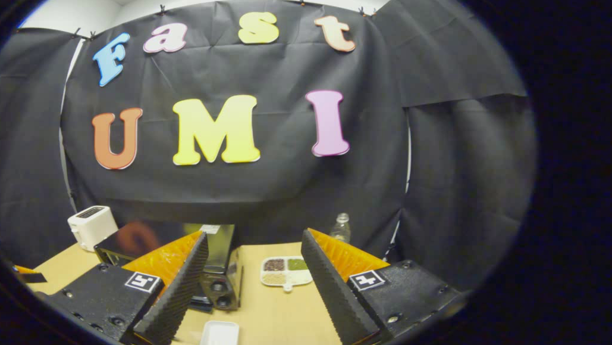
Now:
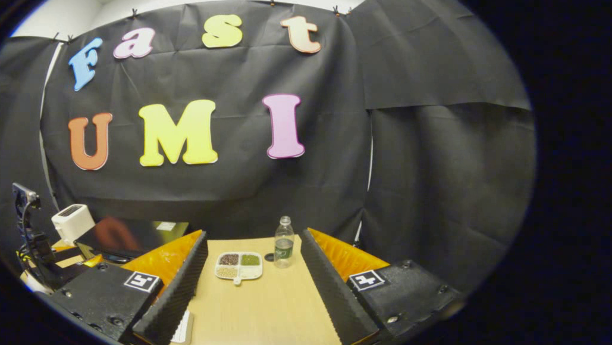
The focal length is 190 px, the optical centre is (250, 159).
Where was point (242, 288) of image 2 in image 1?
[291, 294]
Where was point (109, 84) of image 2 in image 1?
[139, 79]
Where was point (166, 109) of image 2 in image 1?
[203, 104]
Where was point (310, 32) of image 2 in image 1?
[343, 31]
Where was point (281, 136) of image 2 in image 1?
[326, 133]
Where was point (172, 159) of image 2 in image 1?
[210, 158]
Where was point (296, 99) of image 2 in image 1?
[338, 95]
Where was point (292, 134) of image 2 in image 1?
[337, 131]
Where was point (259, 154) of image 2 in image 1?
[303, 151]
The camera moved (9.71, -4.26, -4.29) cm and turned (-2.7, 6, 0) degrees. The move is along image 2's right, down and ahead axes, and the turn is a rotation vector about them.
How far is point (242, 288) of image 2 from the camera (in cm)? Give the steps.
Match in image 1: (291, 294)
Lens distortion: too large to triangulate
Estimated depth: about 44.3 cm
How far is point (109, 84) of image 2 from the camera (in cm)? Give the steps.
Match in image 1: (139, 79)
Lens distortion: too large to triangulate
Estimated depth: about 66.3 cm
